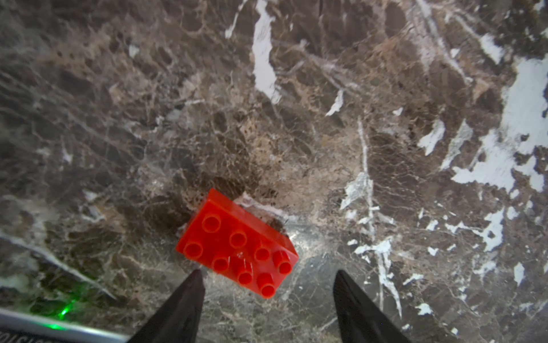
The spot at pixel x=209, y=15 lies at roughly 9.8cm from the camera.
Checking the spot at pixel x=184, y=80 against the spot at pixel x=319, y=282, the one with less depth is the spot at pixel x=184, y=80.
distance from the spot at pixel x=74, y=68 to the spot at pixel x=299, y=15 is roughly 11.6cm
The additional distance from the camera to the spot at pixel x=434, y=145, beyond the spot at pixel x=74, y=68, is 4.8cm.
